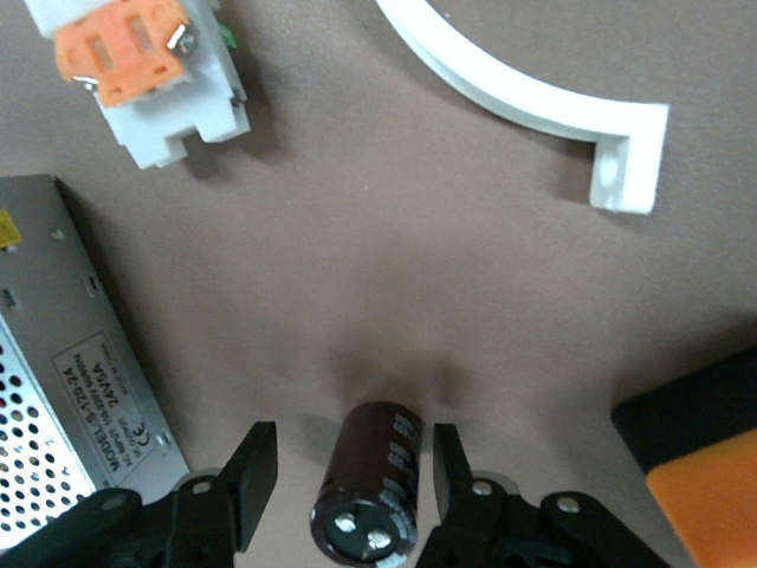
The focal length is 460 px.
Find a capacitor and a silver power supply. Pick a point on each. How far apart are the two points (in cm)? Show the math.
Capacitor: pixel (373, 479), depth ≈ 12.4 cm
Silver power supply: pixel (59, 392), depth ≈ 13.4 cm
Offset across the image ≈ 9.5 cm
Depth offset = 13.4 - 12.4 = 1.0 cm
Total distance = sqrt(offset across the image^2 + depth offset^2) = sqrt(9.5^2 + 1.0^2) = 9.6 cm
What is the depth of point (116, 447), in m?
0.149
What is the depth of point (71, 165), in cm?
14.8
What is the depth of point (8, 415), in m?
0.132
